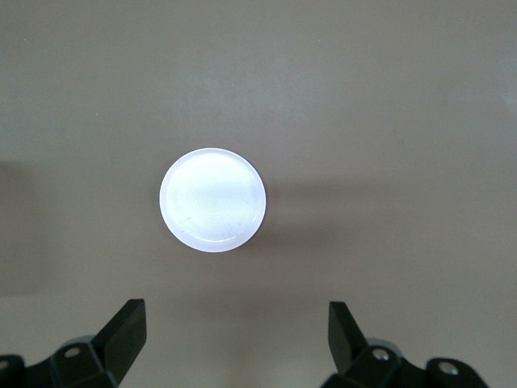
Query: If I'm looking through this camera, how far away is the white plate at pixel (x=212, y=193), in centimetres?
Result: Approx. 55.0 cm.
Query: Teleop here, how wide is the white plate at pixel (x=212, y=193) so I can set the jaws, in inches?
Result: Approx. 7.2 in.
